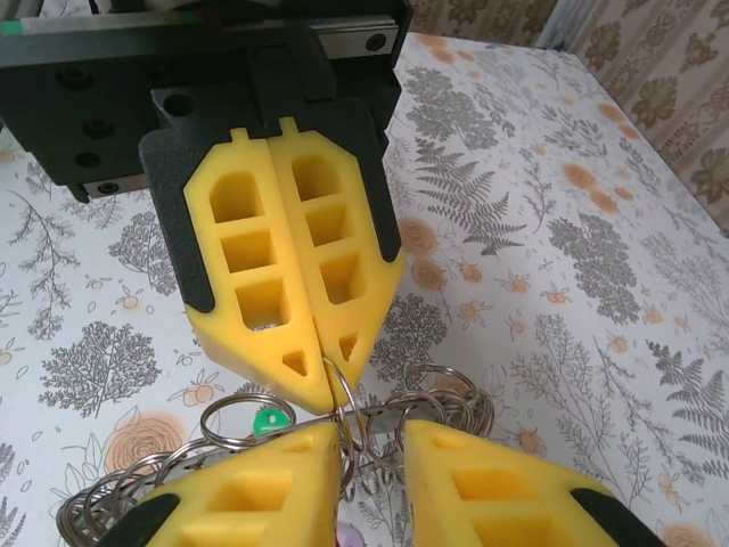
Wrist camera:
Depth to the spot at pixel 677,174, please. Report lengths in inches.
Approximately 23in.

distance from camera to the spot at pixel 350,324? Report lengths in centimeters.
It's roughly 10cm from the lens.

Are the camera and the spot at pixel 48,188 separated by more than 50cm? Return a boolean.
false

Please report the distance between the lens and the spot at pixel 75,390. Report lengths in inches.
Roughly 10in from the viewpoint.

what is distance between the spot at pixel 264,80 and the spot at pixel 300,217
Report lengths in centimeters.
roughly 3cm

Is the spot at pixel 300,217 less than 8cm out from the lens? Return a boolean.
false

